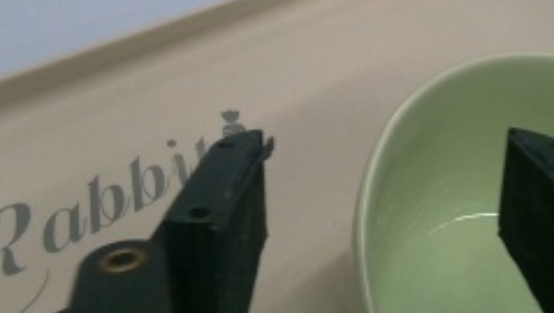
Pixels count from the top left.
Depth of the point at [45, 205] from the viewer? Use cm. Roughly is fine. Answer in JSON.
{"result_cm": 16}

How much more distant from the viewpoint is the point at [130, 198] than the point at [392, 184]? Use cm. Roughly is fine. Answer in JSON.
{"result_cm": 3}

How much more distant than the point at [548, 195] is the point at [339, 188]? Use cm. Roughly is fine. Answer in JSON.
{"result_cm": 9}

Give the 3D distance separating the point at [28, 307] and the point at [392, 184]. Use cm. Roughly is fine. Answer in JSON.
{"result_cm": 10}

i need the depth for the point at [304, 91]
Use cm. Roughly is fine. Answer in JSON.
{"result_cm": 19}

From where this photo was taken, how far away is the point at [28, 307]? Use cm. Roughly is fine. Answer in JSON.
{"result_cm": 14}

